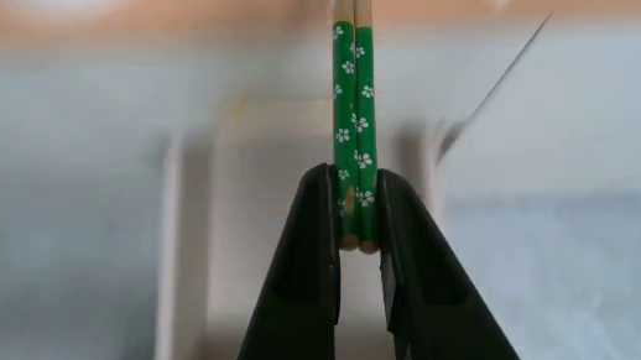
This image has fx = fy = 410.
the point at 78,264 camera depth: 96 centimeters
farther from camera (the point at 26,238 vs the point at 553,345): the point at 26,238
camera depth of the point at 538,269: 87 centimeters
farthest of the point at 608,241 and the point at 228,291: the point at 608,241
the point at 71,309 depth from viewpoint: 94 centimeters
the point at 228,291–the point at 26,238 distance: 72 centimeters
